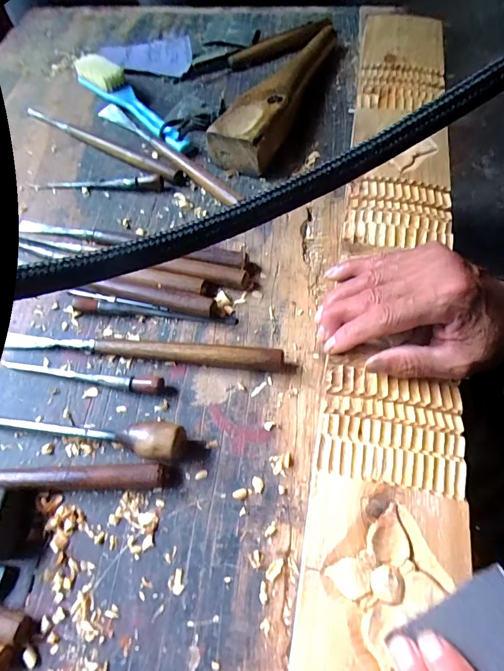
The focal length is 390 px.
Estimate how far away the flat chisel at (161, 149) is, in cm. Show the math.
Edges: (103, 108), (237, 202)
Physical span ≈ 19.3 cm
Span in pixels = sqrt((237 - 103)^2 + (202 - 108)^2) = 164 px
Depth = focal length * physical span / span in pixels = 390 * 19.3 / 164 = 45.9 cm
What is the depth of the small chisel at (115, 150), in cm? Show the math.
Edges: (28, 113), (182, 180)
Physical span ≈ 20.3 cm
Span in pixels = sqrt((182 - 28)^2 + (180 - 113)^2) = 168 px
Depth = focal length * physical span / span in pixels = 390 * 20.3 / 168 = 47.1 cm
